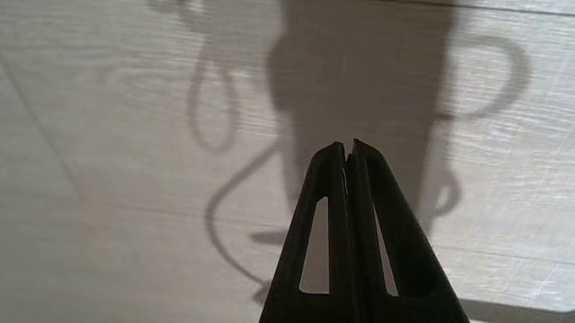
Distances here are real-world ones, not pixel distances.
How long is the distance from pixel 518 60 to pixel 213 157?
19.1 centimetres

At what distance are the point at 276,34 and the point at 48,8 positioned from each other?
0.397ft

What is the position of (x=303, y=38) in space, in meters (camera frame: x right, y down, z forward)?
(0.009, -0.061, 0.234)

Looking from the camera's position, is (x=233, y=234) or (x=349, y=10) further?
(x=233, y=234)

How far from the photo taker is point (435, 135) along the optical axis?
0.870 feet

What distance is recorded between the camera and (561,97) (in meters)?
0.231

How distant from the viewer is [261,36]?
0.781 ft

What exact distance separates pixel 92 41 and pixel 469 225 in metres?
0.266

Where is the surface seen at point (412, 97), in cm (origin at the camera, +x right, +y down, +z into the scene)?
(6.8, -3.4, 24.9)

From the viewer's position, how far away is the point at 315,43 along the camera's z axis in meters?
0.235

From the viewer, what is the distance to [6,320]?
0.656m

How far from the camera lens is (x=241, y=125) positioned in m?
0.288

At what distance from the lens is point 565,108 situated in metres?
0.236

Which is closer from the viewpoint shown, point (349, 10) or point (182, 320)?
point (349, 10)

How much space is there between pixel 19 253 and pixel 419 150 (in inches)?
16.49

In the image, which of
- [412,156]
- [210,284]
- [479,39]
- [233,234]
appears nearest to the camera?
[479,39]

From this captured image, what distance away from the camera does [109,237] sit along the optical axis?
1.383ft

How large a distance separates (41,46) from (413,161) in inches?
8.89

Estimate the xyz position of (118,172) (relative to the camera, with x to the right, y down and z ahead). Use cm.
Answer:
(-12.2, 0.8, 34.6)

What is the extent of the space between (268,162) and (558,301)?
0.273m

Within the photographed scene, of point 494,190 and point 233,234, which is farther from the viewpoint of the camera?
point 233,234

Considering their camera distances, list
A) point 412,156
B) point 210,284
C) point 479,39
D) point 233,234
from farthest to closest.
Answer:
1. point 210,284
2. point 233,234
3. point 412,156
4. point 479,39

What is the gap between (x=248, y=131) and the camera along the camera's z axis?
0.290m
